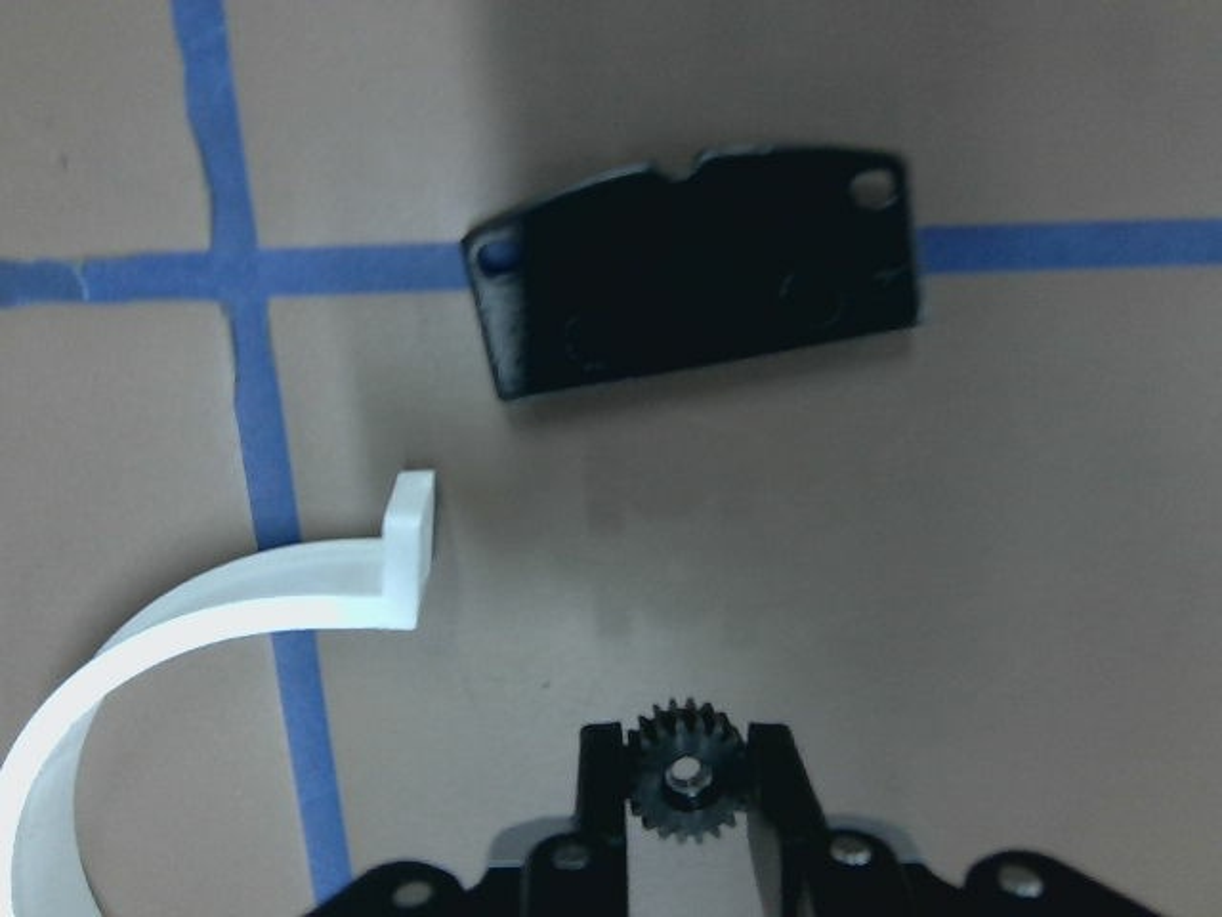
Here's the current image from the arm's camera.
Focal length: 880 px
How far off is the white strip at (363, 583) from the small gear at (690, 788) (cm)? 7.2 centimetres.
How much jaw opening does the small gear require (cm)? 2.0 centimetres.
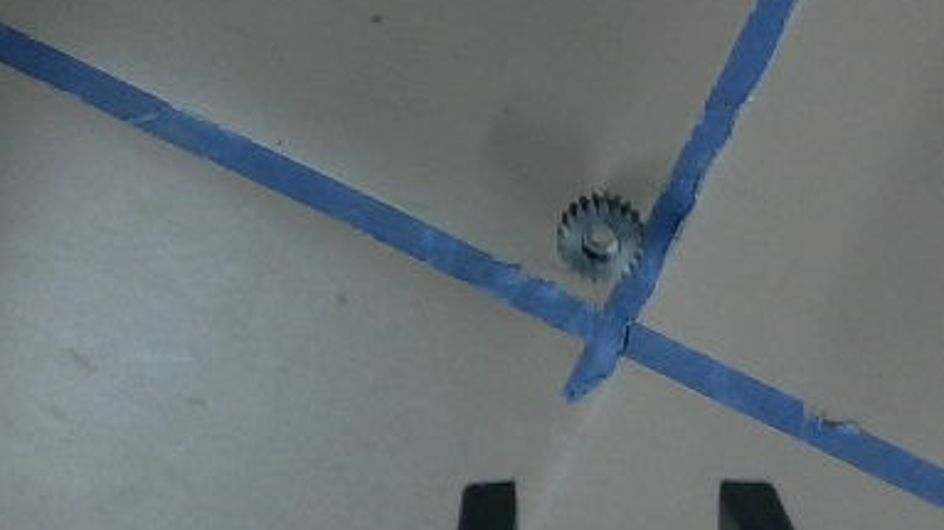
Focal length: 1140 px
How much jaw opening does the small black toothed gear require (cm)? 2.2 centimetres.
